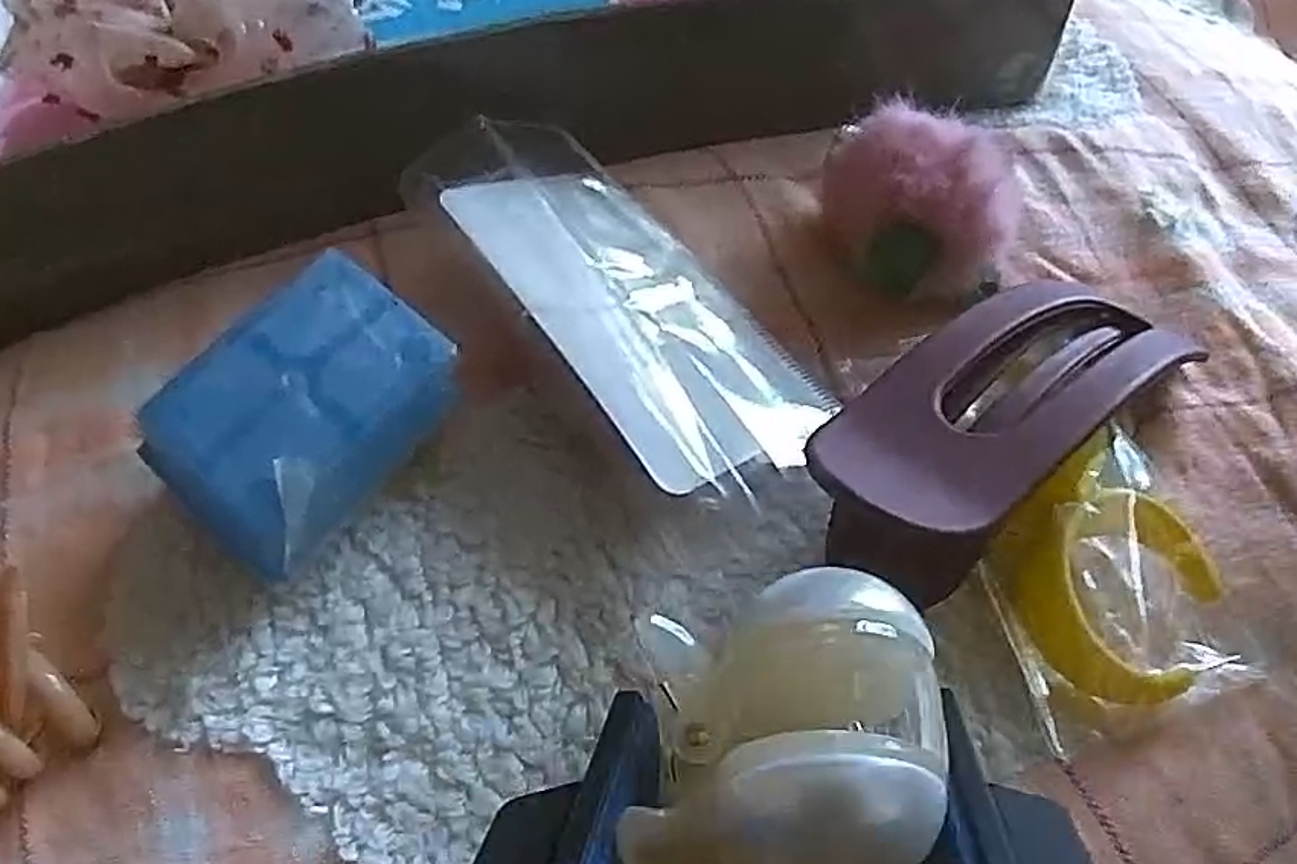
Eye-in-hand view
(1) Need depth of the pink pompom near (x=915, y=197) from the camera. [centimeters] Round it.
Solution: 16
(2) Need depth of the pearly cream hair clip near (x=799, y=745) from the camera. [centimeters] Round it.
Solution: 9
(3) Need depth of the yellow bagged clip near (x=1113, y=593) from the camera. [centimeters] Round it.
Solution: 14
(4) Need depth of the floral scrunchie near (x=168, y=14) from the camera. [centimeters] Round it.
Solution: 17
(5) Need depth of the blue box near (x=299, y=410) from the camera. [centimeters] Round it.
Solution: 12
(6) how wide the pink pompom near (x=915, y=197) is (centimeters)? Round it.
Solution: 4
